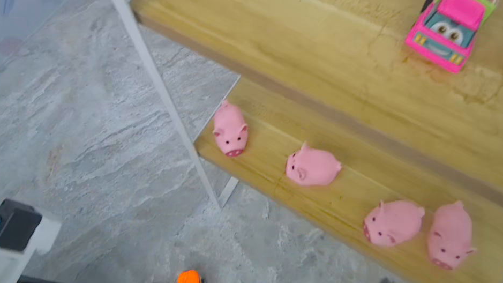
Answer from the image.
- the pink pig at pixel [449, 242] z-depth (cm): 28
- the pink pig at pixel [449, 242] measured width (cm): 3
